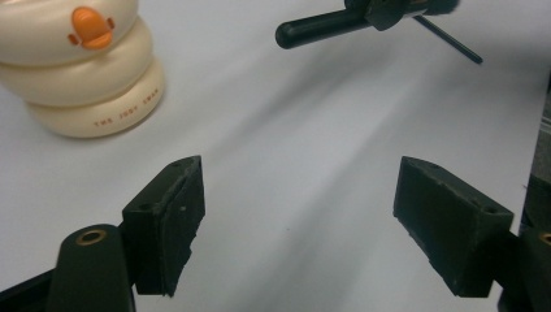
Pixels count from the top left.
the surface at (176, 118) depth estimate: 23.5 cm.
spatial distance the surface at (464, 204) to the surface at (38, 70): 22.2 cm.
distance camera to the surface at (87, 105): 19.4 cm.
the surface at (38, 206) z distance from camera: 18.6 cm.
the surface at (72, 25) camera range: 15.0 cm.
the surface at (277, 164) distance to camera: 21.2 cm.
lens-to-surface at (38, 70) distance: 16.8 cm.
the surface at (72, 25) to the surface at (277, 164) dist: 14.8 cm.
